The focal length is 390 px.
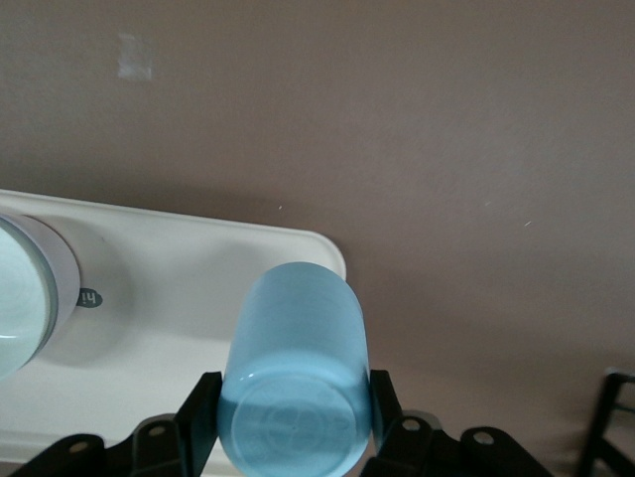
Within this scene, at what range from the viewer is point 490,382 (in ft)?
1.089

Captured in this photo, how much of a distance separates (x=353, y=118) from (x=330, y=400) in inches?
8.46

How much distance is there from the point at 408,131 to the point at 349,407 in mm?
219

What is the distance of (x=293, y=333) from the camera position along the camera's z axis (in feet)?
0.470

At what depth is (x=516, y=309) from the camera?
32.1 cm

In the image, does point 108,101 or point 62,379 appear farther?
point 62,379

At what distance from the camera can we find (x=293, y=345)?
0.137 m

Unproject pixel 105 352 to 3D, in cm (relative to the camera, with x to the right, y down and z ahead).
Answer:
(-17.3, 8.8, 30.8)

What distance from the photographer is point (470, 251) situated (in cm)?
31.0

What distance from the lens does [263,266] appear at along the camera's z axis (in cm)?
30.1

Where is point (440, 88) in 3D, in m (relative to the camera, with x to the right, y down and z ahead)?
(0.089, -0.115, 0.286)

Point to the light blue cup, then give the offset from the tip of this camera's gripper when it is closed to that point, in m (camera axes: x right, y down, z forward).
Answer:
[295,378], offset (0.002, -0.017, -0.035)

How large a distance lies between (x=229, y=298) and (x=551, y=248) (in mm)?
264

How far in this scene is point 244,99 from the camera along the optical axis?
280 millimetres

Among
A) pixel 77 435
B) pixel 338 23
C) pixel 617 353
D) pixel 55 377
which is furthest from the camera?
pixel 617 353

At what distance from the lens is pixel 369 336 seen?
1.046ft

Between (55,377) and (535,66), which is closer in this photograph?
(535,66)

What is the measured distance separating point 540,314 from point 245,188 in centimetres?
26.5
